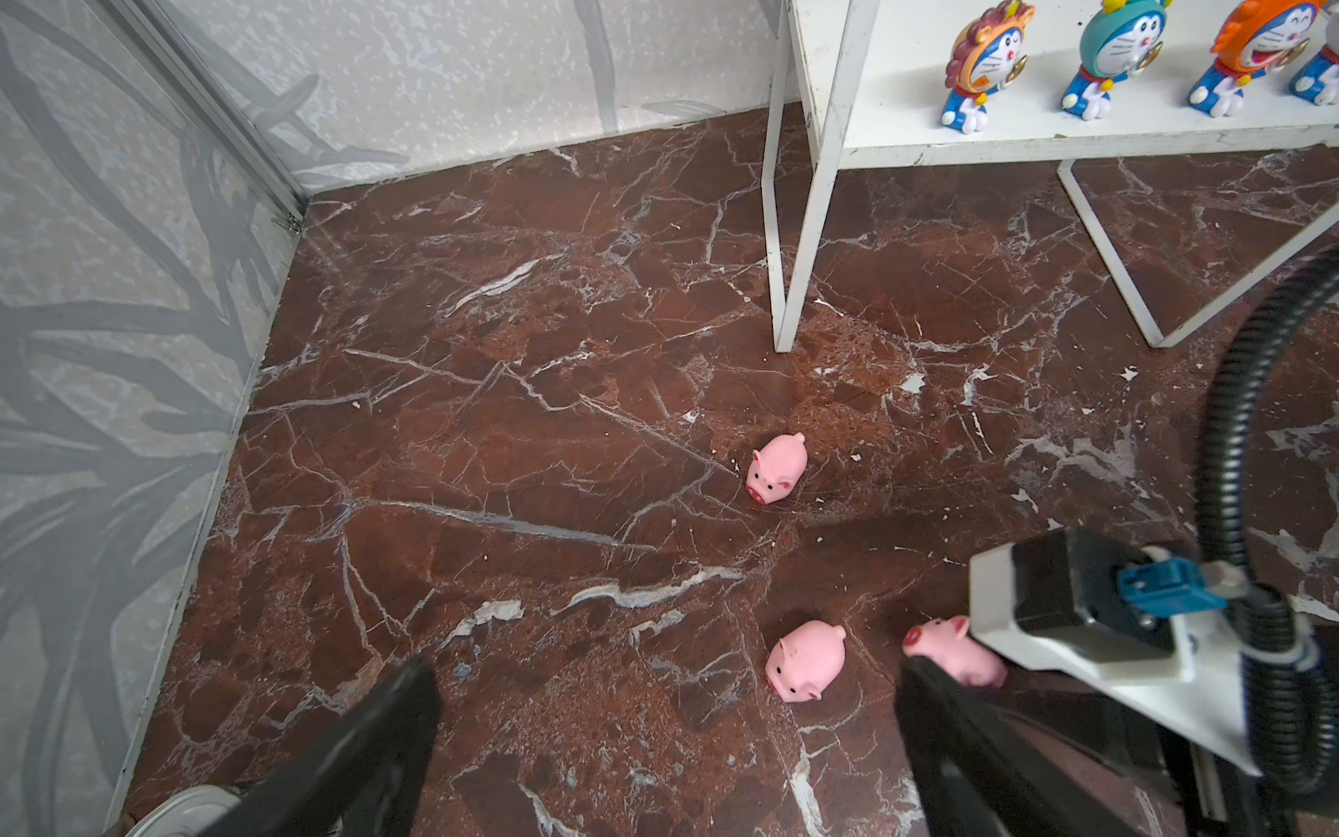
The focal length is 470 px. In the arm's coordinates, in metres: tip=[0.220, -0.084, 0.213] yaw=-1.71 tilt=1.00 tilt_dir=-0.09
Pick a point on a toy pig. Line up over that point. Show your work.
Toy pig: pixel (806, 660)
Where the gripper would land: (687, 703)
Offset right in the picture ≈ 0.066 m
Offset up in the picture ≈ 0.018 m
Picture right, in the arm's axes = (cos(yaw), sin(yaw)) = (cos(-1.71), sin(-1.71)) = (-0.139, -0.990)
Picture up, in the arm's axes = (-sin(yaw), cos(yaw)) = (0.990, -0.139)
Move = offset right × picture right + offset up × picture up = 0.066 × (-0.139, -0.990) + 0.018 × (0.990, -0.139) = (0.009, -0.068) m
Target = tip + move = (0.220, -0.084) + (0.009, -0.068) = (0.229, -0.152) m
Length of the move = √(0.009² + (-0.068)²) = 0.069 m
Lined up before moving (within 0.02 m)? 0.069 ≥ 0.02, so no
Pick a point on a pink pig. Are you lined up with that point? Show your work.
Pink pig: pixel (778, 463)
Where the gripper would land: (687, 703)
Offset right in the picture ≈ 0.065 m
Offset up in the picture ≈ 0.129 m
Picture right, in the arm's axes = (cos(yaw), sin(yaw)) = (cos(-1.71), sin(-1.71)) = (-0.139, -0.990)
Picture up, in the arm's axes = (-sin(yaw), cos(yaw)) = (0.990, -0.139)
Move = offset right × picture right + offset up × picture up = 0.065 × (-0.139, -0.990) + 0.129 × (0.990, -0.139) = (0.119, -0.082) m
Target = tip + move = (0.220, -0.084) + (0.119, -0.082) = (0.339, -0.166) m
Length of the move = √(0.119² + (-0.082)²) = 0.145 m
Lined up (within 0.02 m)? 0.145 ≥ 0.02, so no
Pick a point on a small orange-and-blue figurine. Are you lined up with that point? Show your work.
Small orange-and-blue figurine: pixel (987, 62)
Where the gripper would land: (687, 703)
Offset right in the picture ≈ 0.145 m
Offset up in the picture ≈ 0.230 m
Picture right, in the arm's axes = (cos(yaw), sin(yaw)) = (cos(-1.71), sin(-1.71)) = (-0.139, -0.990)
Picture up, in the arm's axes = (-sin(yaw), cos(yaw)) = (0.990, -0.139)
Move = offset right × picture right + offset up × picture up = 0.145 × (-0.139, -0.990) + 0.230 × (0.990, -0.139) = (0.208, -0.176) m
Target = tip + move = (0.220, -0.084) + (0.208, -0.176) = (0.428, -0.260) m
Length of the move = √(0.208² + (-0.176)²) = 0.272 m
Lined up (within 0.02 m)? 0.272 ≥ 0.02, so no
